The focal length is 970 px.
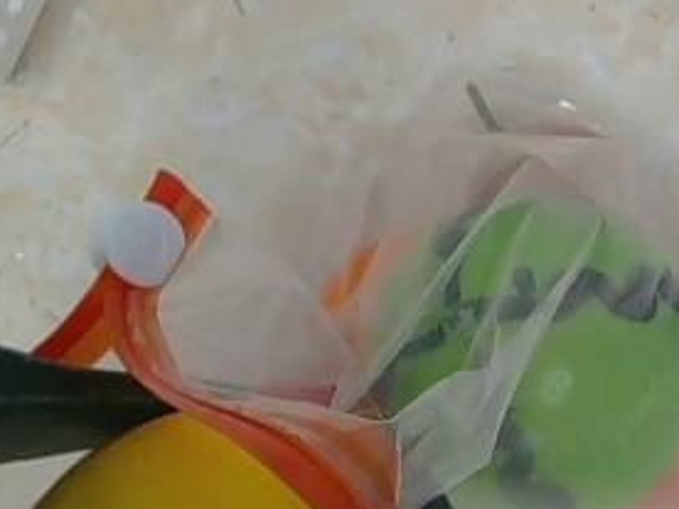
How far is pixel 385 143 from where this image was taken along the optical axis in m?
0.37

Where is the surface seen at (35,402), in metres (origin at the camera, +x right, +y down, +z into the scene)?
(-0.050, 0.025, 0.162)

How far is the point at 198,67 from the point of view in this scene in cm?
38.8

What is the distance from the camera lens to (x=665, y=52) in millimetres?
361

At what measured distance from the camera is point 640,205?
0.35 meters

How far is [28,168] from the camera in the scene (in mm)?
393

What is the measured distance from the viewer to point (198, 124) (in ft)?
1.26

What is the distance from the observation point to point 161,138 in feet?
1.27

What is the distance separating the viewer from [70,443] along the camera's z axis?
0.19 meters

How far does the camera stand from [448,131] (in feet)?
1.21

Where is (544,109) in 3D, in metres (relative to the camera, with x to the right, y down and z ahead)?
(0.078, -0.054, 0.365)

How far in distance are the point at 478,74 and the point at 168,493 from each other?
24.5 centimetres

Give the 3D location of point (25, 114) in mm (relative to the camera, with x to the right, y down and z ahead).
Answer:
(-123, -54, 396)
